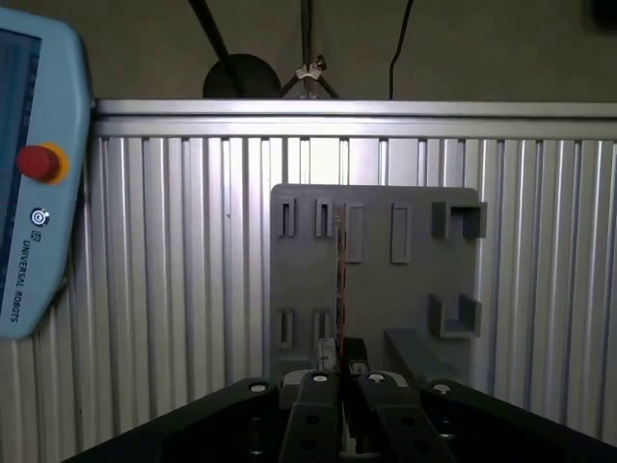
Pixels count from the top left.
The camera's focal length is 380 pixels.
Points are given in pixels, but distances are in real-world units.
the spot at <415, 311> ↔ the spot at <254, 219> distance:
18.6 centimeters.
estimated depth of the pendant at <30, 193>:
33.8 centimeters.
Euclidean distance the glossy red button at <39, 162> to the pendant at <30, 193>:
3.8 centimeters.
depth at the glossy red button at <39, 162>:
31.8 centimeters.
